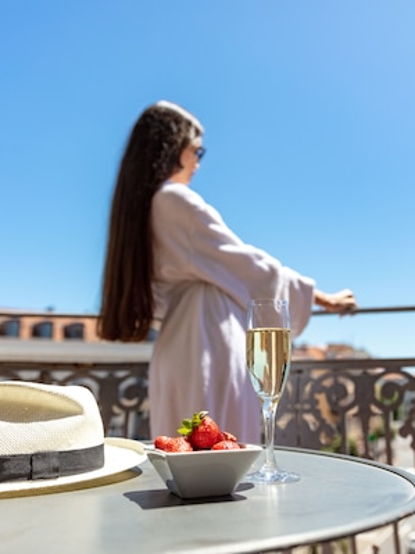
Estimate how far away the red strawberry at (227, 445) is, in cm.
57.4
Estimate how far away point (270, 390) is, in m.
0.788
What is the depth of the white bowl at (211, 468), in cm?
54.9
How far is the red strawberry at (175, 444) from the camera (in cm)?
58.2
